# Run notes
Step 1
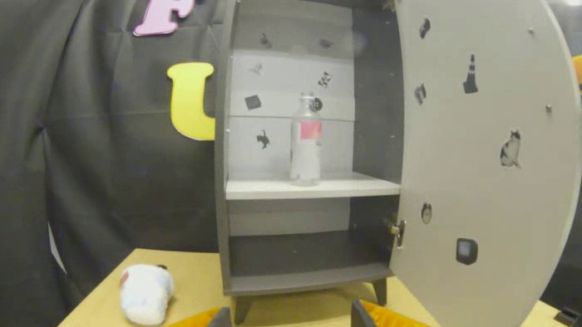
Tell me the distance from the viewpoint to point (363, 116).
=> 71.4 cm
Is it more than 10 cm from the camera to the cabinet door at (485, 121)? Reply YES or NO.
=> YES
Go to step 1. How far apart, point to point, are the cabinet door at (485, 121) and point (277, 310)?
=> 61.7 cm
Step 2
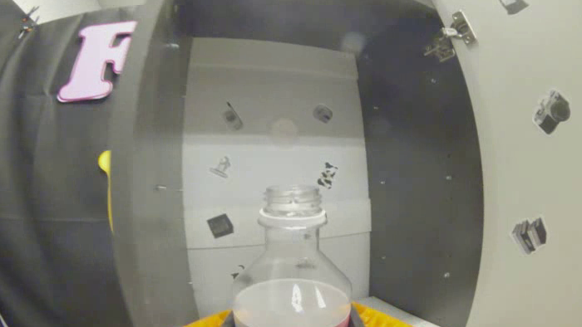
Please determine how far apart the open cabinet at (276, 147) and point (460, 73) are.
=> 34.3 cm
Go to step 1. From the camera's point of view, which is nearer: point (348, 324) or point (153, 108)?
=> point (348, 324)
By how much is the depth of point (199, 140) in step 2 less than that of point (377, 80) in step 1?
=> 17.9 cm
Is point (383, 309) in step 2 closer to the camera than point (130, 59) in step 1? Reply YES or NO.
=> YES
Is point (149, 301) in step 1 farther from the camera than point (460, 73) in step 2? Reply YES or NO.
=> YES
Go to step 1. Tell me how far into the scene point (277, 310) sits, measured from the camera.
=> 55.4 cm
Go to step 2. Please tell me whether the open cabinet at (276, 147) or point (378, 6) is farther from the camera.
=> the open cabinet at (276, 147)
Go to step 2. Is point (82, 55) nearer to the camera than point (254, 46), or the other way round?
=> point (254, 46)
